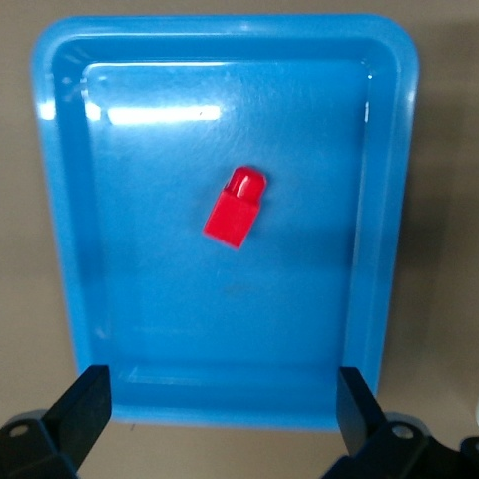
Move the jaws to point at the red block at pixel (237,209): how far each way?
0.2 centimetres to the right and 7.7 centimetres up.
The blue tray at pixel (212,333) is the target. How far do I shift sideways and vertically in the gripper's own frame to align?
2.3 centimetres to the left and 3.7 centimetres down.
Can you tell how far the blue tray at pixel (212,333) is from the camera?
About 35.5 centimetres.
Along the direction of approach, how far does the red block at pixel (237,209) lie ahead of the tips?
About 13.1 centimetres.
